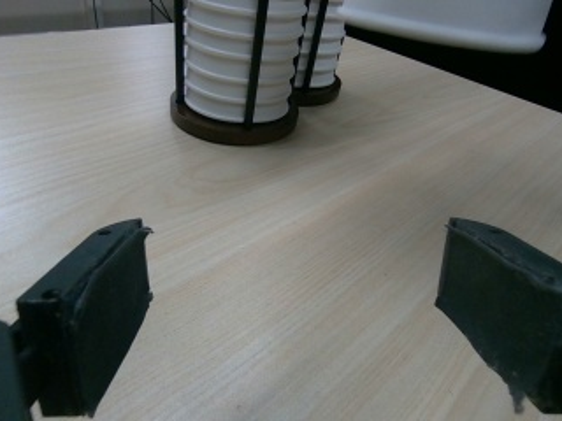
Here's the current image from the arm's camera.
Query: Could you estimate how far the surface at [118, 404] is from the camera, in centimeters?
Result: Approx. 13.3 cm.
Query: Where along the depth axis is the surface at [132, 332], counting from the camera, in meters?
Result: Approx. 0.086 m.
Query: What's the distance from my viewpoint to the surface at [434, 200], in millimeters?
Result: Approx. 268 mm.
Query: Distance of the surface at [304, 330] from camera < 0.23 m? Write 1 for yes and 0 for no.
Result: 1
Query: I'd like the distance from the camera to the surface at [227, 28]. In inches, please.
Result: Approx. 9.6 in.
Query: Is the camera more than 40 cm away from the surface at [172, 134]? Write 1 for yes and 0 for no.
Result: 0
